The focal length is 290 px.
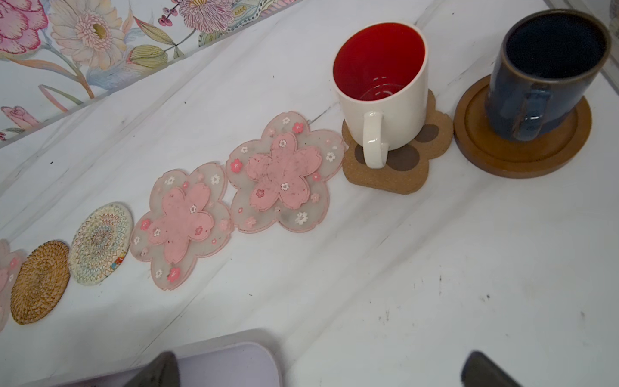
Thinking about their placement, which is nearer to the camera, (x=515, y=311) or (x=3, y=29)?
(x=515, y=311)

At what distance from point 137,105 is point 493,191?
0.532 metres

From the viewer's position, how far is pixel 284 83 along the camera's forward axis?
40.3 cm

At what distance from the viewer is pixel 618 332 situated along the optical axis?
198mm

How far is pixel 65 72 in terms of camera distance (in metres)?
0.546

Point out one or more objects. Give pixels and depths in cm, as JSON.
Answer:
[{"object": "paw coaster", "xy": [398, 161], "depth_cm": 29.7}]

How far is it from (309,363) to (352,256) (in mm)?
100

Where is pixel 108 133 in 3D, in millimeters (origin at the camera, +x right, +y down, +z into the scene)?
(-334, -93, 497)

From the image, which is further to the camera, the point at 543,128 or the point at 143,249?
the point at 143,249

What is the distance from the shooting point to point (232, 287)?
0.314 m

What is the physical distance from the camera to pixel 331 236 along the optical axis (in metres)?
0.297

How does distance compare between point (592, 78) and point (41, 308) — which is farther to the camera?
point (41, 308)

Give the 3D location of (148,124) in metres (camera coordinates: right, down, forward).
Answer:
(-0.253, -0.101, 0.469)

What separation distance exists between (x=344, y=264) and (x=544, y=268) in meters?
0.166

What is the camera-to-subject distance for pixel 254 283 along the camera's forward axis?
307 millimetres

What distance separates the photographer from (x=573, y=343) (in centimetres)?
20.4

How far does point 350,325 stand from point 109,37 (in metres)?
0.576

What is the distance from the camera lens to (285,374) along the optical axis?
10.34 inches
